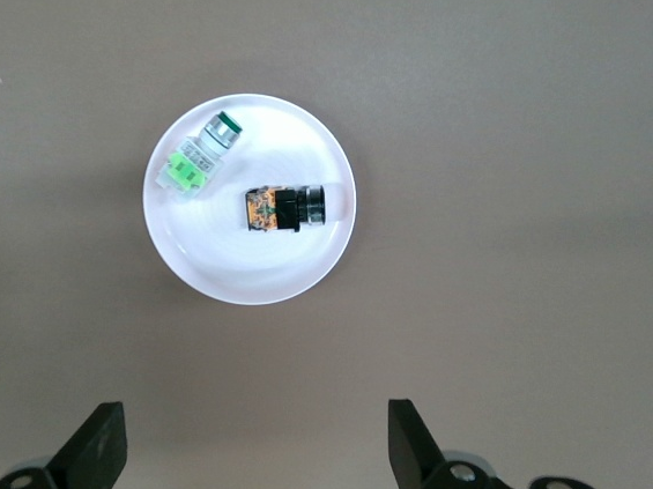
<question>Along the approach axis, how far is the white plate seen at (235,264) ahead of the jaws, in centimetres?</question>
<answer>26 centimetres in the pointing direction.</answer>
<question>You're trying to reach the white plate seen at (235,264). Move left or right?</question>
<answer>Should be left.</answer>
